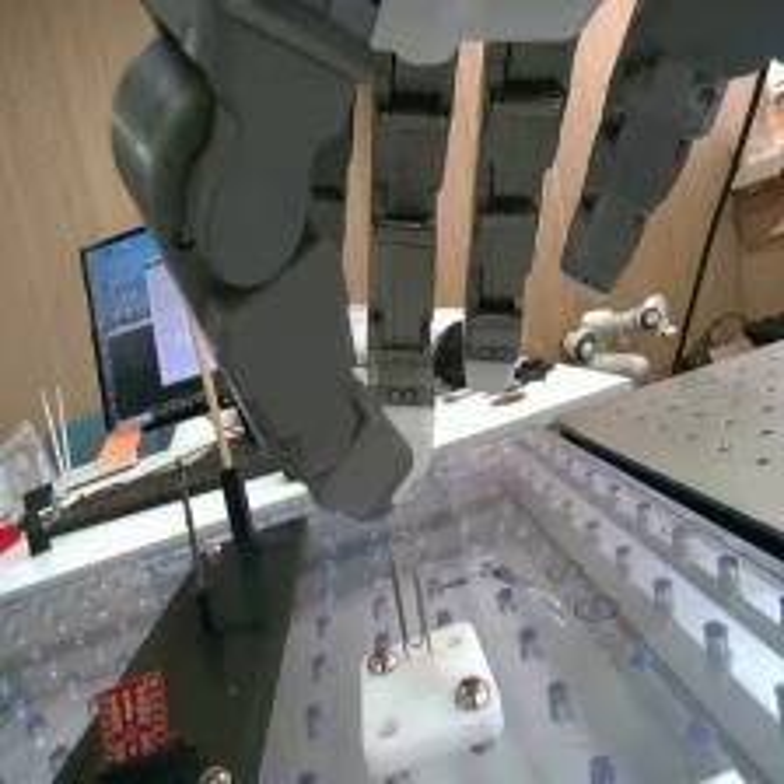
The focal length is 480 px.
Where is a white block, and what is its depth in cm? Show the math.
Pixel: (428, 708)
Edge pixels: (362, 721), (491, 676)
Size in the image = √((491 − 362)² + (721 − 676)²) = 137 px
Real size ≈ 3.9 cm
Depth = focal length × real size ÷ size in the image = 480 × 3.9 ÷ 137 = 13.7 cm
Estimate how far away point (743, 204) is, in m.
2.762
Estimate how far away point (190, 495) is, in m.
0.800
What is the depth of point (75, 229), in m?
2.606
